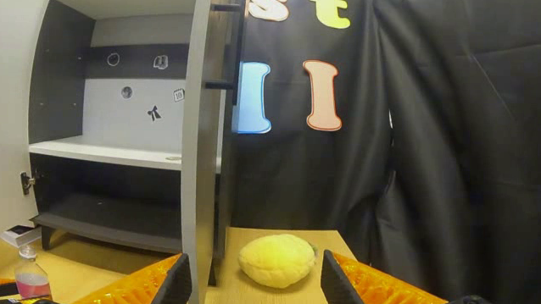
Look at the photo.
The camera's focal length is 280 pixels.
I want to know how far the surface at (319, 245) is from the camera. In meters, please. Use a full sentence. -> Seen from the camera, the surface at (319, 245) lies at a depth of 0.896 meters.
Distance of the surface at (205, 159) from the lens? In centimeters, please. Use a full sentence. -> The surface at (205, 159) is at a depth of 33.0 centimeters.
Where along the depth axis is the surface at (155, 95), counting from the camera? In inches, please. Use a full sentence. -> The camera sees the surface at (155, 95) at a depth of 29.5 inches.
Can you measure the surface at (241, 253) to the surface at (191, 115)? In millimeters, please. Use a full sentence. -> The direct distance between the surface at (241, 253) and the surface at (191, 115) works out to 527 millimeters.
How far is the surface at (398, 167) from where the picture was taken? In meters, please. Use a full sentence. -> The camera is separated from the surface at (398, 167) by 0.982 meters.
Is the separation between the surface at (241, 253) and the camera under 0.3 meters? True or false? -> false
